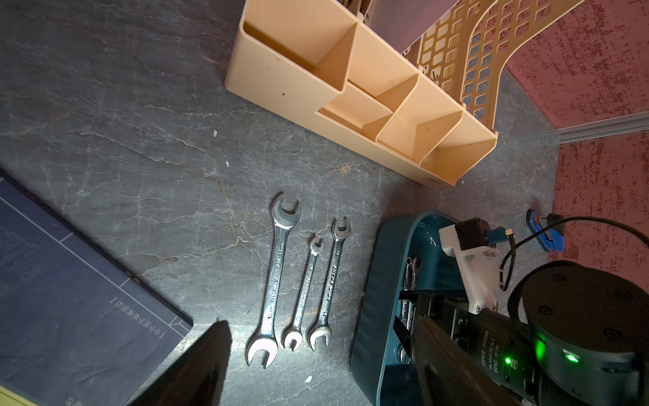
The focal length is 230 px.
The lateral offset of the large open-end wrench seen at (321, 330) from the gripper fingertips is 0.001 m to the left.
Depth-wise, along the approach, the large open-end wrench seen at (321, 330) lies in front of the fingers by 0.118 m.
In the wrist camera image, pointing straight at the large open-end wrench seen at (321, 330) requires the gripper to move down.
